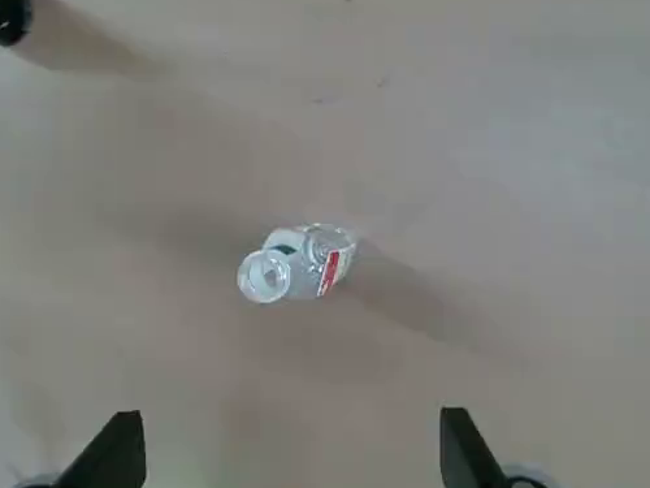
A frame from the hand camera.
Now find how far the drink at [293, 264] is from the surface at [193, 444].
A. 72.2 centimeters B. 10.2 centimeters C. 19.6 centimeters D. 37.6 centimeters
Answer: D.
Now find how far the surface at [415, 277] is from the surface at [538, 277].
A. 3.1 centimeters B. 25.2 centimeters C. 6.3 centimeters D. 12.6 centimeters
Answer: D.
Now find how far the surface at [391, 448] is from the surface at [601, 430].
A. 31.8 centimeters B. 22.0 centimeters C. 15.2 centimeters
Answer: B.
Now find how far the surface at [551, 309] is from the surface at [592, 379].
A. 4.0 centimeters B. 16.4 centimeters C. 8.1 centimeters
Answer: C.
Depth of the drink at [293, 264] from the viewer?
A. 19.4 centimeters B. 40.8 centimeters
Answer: B.
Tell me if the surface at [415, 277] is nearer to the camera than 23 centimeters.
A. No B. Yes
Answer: A.
